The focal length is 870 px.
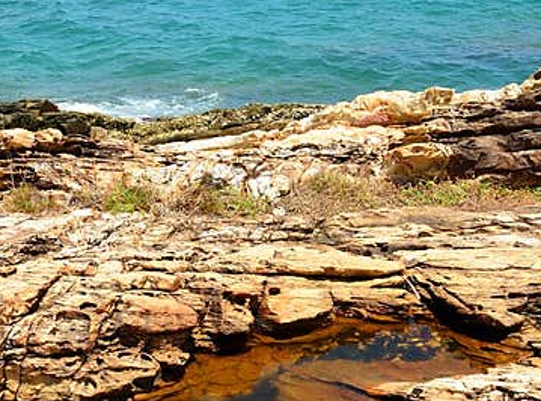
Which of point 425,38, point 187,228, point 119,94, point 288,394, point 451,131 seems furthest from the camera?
point 425,38

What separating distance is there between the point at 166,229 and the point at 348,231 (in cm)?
234

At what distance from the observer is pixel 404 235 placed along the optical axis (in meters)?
11.2

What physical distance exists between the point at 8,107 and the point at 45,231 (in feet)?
25.1

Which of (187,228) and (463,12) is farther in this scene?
(463,12)

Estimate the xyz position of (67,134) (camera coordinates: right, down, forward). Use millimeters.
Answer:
(-3562, -1138, 14896)

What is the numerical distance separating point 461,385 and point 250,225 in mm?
3777

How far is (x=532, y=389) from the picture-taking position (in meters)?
8.33

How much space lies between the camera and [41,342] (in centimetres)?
875

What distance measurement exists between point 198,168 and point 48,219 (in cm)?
319

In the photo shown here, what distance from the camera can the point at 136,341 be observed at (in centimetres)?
926

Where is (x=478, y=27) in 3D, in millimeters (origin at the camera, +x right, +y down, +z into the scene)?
(8049, -6733, 33868)

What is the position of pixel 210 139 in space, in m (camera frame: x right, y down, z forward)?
(-1.20, -1.21, 17.08)

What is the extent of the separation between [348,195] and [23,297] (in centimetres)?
541

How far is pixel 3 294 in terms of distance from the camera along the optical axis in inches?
351

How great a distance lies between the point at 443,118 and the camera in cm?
1466

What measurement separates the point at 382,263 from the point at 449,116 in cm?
486

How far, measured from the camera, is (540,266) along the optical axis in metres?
10.4

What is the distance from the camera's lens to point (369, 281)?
10.5 meters

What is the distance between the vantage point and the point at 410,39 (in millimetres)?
32196

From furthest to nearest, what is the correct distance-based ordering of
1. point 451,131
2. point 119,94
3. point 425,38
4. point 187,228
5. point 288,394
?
point 425,38 > point 119,94 > point 451,131 > point 187,228 > point 288,394

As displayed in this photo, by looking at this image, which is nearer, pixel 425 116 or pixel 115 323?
pixel 115 323

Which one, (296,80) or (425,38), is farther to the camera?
(425,38)
